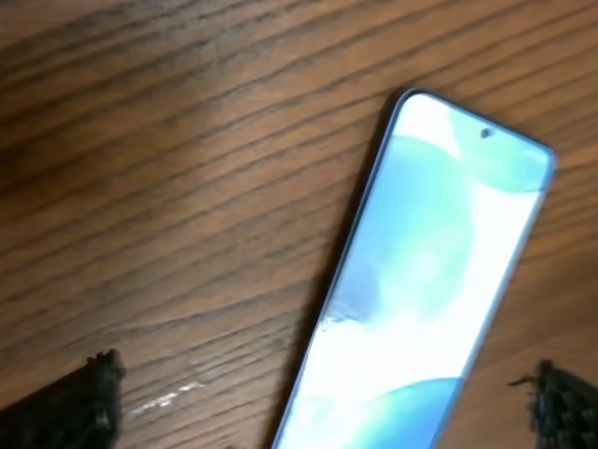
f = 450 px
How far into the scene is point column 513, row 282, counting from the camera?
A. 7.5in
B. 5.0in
A

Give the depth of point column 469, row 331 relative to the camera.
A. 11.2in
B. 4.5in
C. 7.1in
C

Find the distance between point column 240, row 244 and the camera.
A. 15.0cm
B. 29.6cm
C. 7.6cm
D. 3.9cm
A

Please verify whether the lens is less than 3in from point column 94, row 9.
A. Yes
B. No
B

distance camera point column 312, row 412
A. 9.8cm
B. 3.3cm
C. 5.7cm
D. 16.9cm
D

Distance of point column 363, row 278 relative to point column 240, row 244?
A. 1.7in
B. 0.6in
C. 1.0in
A

